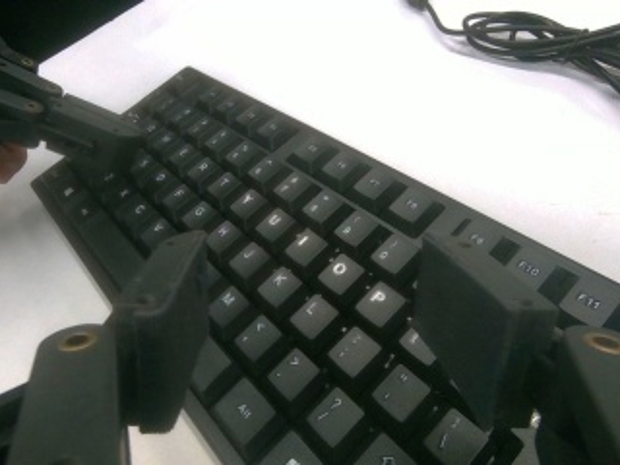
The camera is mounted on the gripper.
What depth does the camera see pixel <305, 421> at in mm? Tell me briefly.
Somewhere near 132 millimetres.
What depth does the camera see pixel <533, 262> at in mm? Tell me briefly.
Somewhere near 148 millimetres.
What depth does the camera see pixel <30, 208> at in mm? Tell me briefly.
Somewhere near 250 millimetres.
What depth does the camera see pixel <217, 419> at in mm? Tell me briefly.
Somewhere near 138 millimetres.
What depth does the camera see pixel <177, 26> at in mm? Tell me briefly.
Somewhere near 364 millimetres.
What depth does the camera see pixel <454, 250> at in mm? Tell me briefly.
Somewhere near 89 millimetres.
In this picture, how far from the camera is pixel <279, 425> in mm? Tell me briefly.
Approximately 133 millimetres.
How long would a straight line from pixel <305, 421> to pixel <217, 419> be in mm? Tell me briefly.
Close to 30 millimetres.
